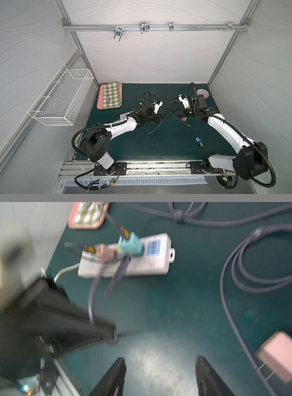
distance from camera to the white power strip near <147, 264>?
0.307 metres
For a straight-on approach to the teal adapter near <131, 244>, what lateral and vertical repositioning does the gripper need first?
0.060 metres left; 0.043 metres up
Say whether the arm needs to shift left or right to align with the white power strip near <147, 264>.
Left
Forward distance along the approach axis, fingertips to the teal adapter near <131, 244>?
0.229 metres
